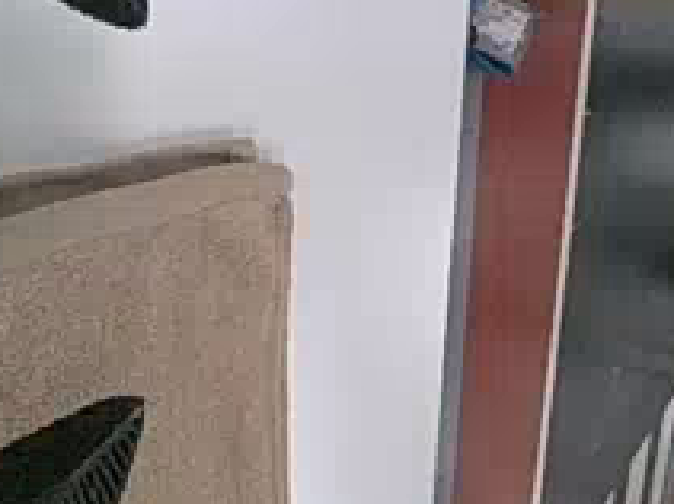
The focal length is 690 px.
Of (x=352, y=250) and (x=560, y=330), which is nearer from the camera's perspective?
(x=352, y=250)

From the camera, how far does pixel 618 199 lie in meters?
3.542

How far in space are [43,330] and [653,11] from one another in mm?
3834

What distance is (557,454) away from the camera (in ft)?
11.497

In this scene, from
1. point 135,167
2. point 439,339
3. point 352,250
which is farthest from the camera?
point 439,339

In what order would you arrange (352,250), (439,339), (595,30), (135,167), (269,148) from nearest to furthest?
(135,167) → (269,148) → (352,250) → (439,339) → (595,30)

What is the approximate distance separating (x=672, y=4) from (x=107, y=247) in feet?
13.731

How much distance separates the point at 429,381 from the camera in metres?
0.499

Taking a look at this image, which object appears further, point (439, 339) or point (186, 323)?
point (439, 339)

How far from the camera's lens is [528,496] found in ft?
10.615

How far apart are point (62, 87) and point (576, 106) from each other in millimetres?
2823

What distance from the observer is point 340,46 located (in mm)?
354

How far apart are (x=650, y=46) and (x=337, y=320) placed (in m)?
3.699

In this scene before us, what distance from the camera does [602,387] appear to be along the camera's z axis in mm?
3959

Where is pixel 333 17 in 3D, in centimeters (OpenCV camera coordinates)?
(-0.1, -11.9, 34.5)

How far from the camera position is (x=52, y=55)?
24.6 cm

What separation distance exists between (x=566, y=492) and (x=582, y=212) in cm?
167.2

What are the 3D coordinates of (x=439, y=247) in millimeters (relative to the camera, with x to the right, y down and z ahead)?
(71, -4, 470)

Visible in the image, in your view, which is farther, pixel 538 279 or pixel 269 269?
pixel 538 279

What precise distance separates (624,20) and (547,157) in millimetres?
979

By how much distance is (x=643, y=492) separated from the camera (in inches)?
218.86

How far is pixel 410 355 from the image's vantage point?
471mm

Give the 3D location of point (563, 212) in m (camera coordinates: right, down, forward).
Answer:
(0.980, -0.172, 2.889)
